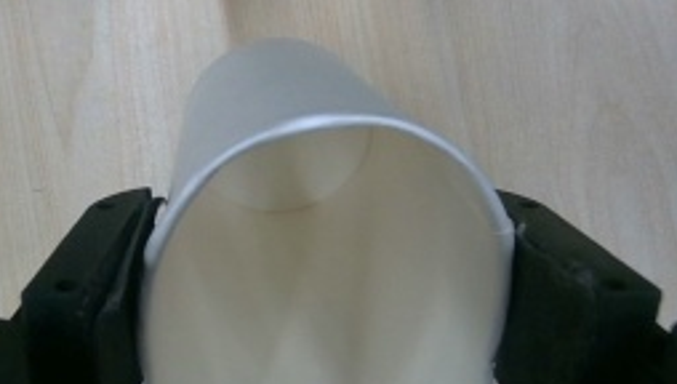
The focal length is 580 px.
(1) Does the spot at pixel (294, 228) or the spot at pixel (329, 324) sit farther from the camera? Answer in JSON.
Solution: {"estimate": "spot at pixel (294, 228)"}
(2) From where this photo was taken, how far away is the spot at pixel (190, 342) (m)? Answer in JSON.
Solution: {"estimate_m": 0.097}
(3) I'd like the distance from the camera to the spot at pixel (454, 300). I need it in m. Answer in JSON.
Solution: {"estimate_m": 0.097}
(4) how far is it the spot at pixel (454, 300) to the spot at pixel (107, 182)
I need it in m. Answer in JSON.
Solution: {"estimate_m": 0.159}
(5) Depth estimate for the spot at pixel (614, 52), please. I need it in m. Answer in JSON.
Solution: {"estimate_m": 0.212}
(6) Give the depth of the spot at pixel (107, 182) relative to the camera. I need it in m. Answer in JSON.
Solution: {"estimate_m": 0.213}
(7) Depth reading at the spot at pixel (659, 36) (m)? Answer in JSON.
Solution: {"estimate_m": 0.211}
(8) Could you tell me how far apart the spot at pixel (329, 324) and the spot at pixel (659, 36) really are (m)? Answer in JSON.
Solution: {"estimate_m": 0.163}
